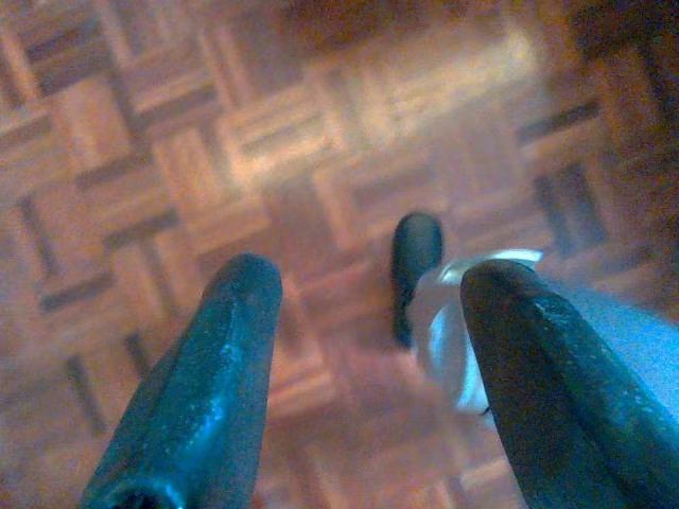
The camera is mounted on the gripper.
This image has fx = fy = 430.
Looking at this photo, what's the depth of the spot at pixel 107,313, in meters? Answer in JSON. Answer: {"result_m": 0.645}
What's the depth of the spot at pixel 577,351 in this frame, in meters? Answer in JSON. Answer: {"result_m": 0.063}
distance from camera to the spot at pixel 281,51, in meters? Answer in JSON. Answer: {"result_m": 0.620}
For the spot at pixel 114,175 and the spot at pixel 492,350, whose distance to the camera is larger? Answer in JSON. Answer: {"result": "spot at pixel 114,175"}
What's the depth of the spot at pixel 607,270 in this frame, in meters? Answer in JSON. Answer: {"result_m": 0.636}
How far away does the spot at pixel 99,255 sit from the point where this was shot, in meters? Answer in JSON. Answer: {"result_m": 0.641}
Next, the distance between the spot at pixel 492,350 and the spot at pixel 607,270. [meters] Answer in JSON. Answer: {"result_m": 0.661}
